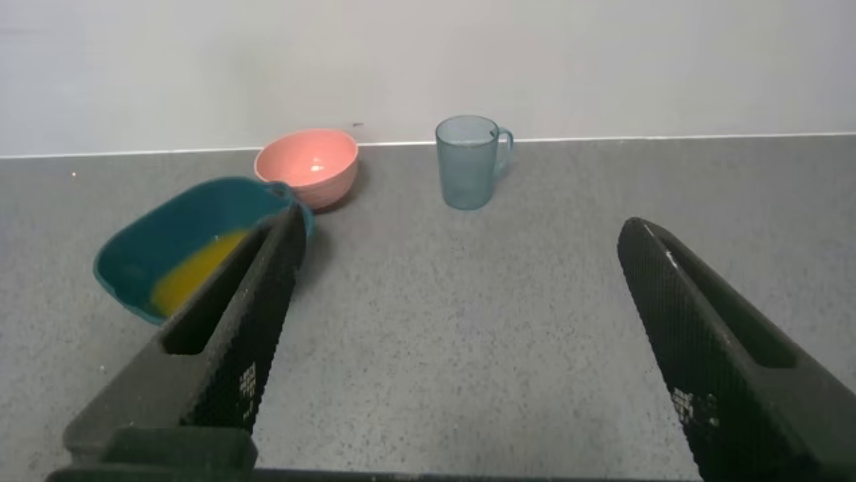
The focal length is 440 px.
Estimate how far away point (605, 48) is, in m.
0.651
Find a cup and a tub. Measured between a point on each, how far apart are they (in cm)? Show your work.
Cup: pixel (468, 162), depth ~ 56.4 cm
Tub: pixel (134, 248), depth ~ 52.1 cm
Gap across the image ~ 42.3 cm
Depth gap = 56.4 - 52.1 = 4.3 cm
Straight-line distance = sqrt(gap across the image**2 + depth gap**2) = sqrt(42.3**2 + 4.3**2) = 42.5 cm
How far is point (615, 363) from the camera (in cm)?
43.6
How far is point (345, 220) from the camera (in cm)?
62.8
